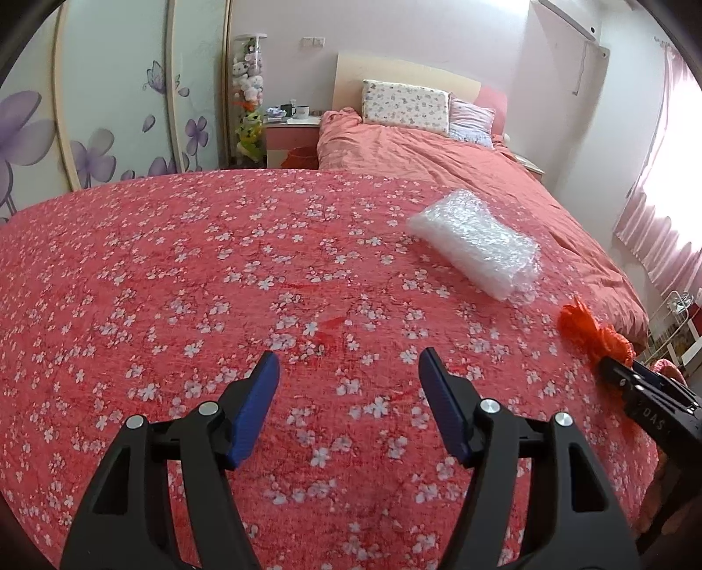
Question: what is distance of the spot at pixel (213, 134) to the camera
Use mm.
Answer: about 1630 mm

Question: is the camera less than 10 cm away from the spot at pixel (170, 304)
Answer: no

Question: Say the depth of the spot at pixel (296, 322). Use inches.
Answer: about 6.6 in

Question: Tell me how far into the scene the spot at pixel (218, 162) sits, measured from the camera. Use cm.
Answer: about 184.2 cm

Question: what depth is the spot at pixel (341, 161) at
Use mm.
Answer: about 1111 mm

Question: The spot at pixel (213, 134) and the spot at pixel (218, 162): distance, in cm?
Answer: about 25.7 cm

